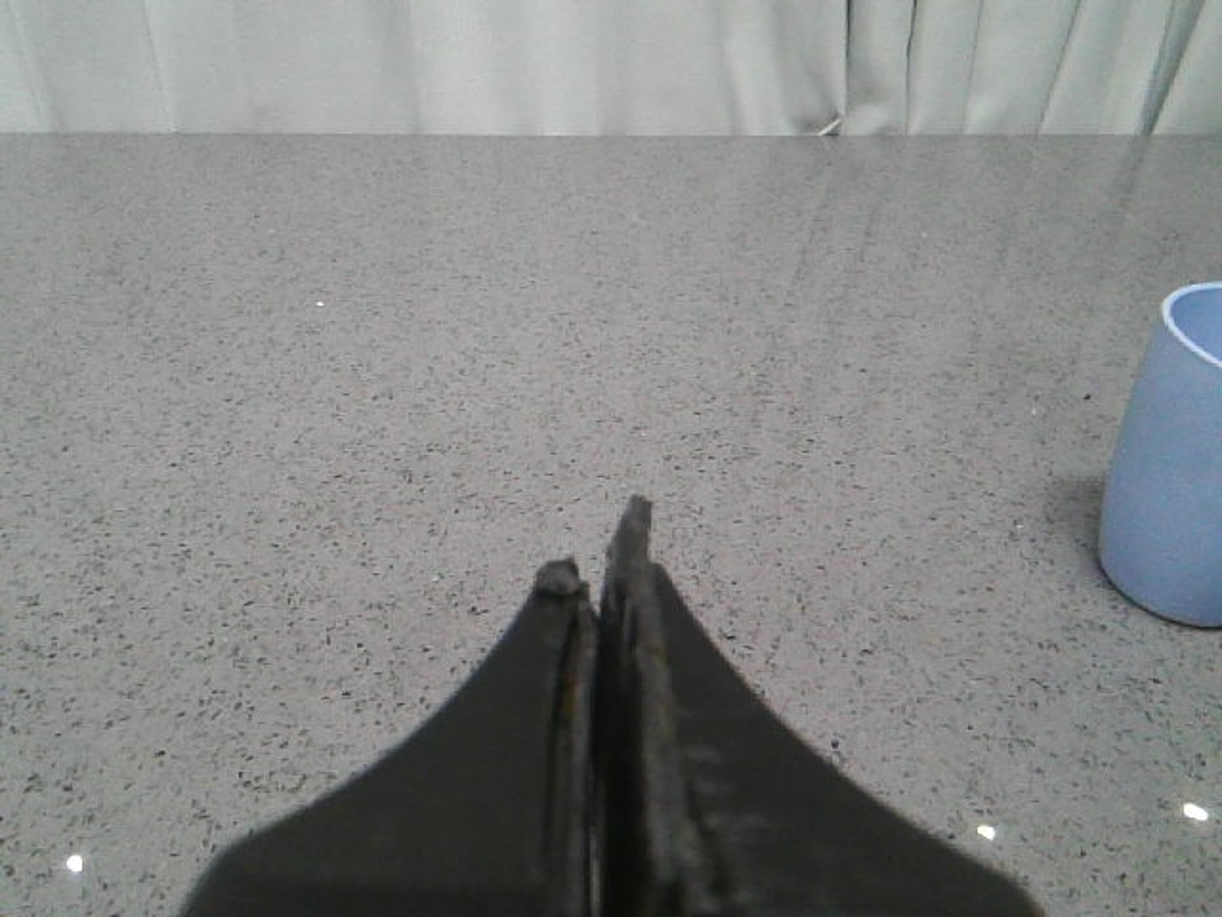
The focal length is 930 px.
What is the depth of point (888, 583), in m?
0.351
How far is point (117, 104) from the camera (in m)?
0.703
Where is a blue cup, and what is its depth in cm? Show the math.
Position in the image: (1169, 459)
Edge pixels: (1159, 316), (1159, 616)
Apparent size = 616 - 316 = 300 px
Physical size ≈ 11.0 cm
Distance from the camera = focal length * physical size / apparent size = 930 * 11.0 / 300 = 34.1 cm
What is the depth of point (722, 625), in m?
0.331
